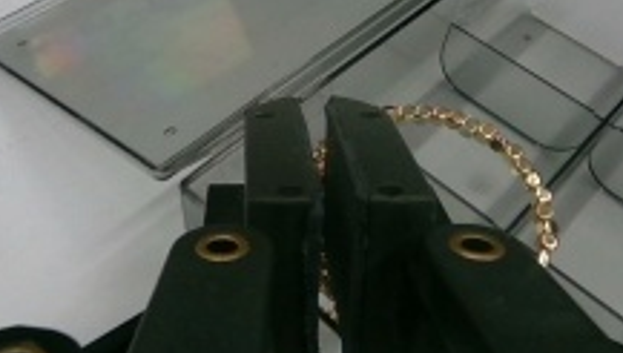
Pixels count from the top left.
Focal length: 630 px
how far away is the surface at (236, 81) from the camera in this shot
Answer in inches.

9.1 inches

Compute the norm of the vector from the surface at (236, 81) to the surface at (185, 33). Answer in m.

0.033 meters

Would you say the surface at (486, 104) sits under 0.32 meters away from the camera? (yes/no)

Yes

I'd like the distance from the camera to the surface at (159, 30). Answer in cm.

24.3 centimeters

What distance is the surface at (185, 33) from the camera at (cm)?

24.3 centimeters

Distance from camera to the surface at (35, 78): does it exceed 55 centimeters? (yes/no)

No

